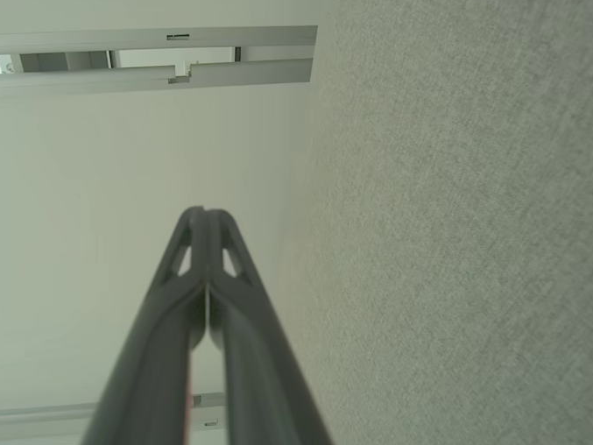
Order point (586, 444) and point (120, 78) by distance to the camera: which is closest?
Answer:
Point (586, 444) is nearer the lens.
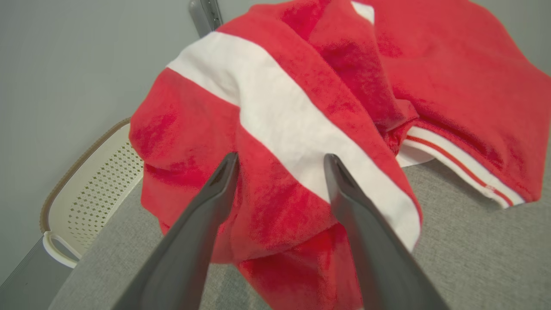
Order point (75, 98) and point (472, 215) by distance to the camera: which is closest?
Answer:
Point (472, 215) is nearer the lens.
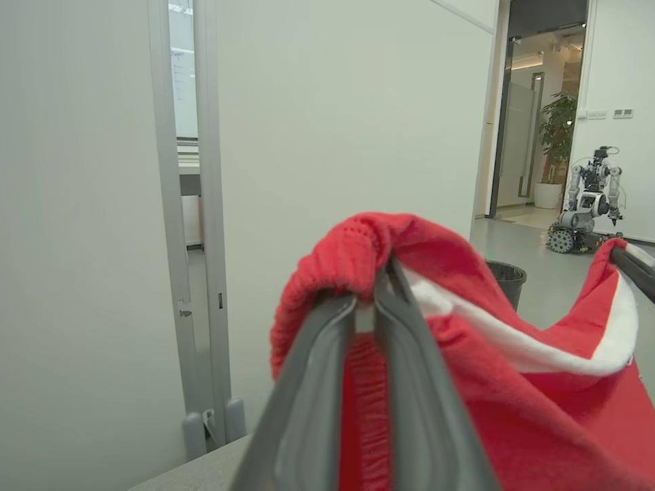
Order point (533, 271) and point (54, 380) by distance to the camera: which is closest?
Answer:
Point (54, 380) is nearer the lens.
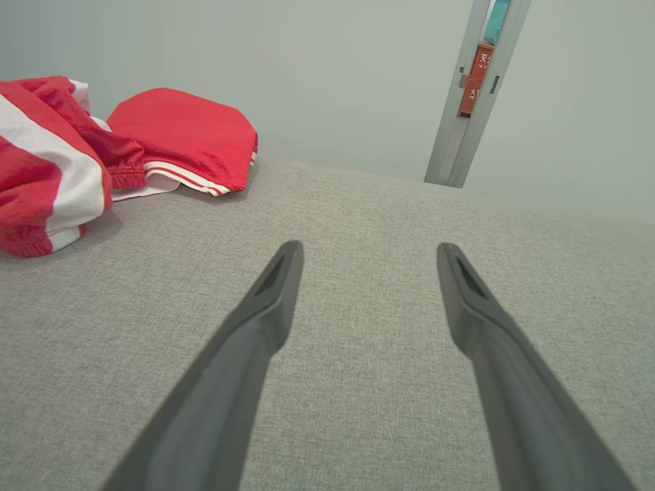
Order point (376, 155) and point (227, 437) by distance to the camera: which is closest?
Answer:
Point (227, 437) is nearer the lens.
